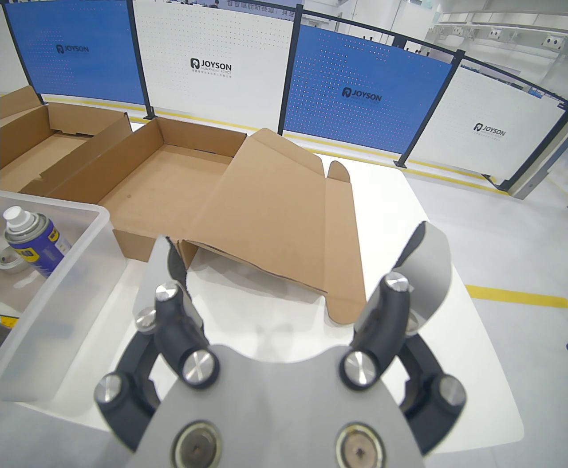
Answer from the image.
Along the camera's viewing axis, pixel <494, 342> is 106.3 centimeters out.
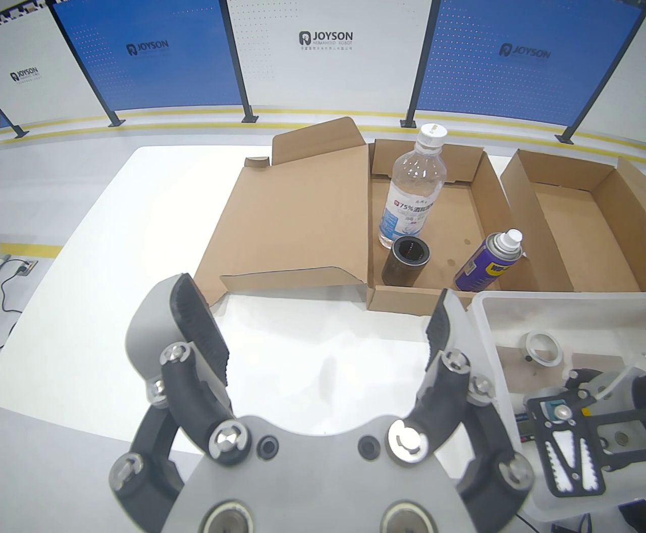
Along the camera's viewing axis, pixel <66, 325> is 35.0 centimeters out.
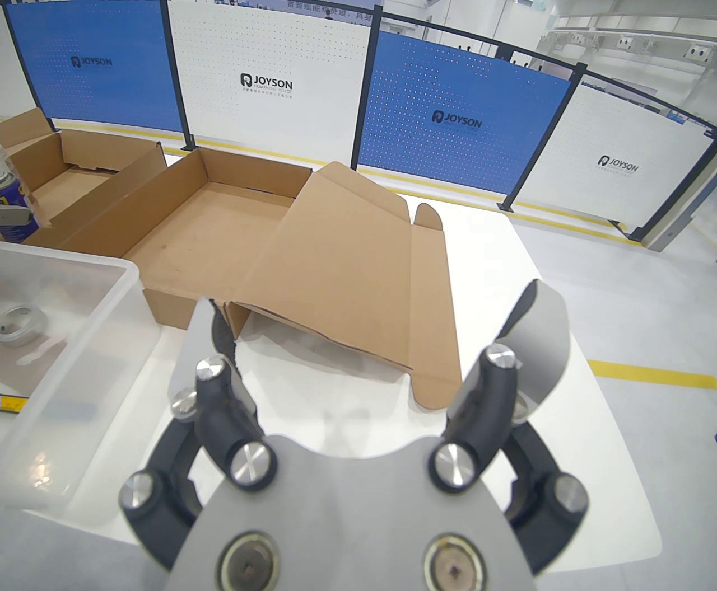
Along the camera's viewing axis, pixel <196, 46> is 183.2 centimeters out.
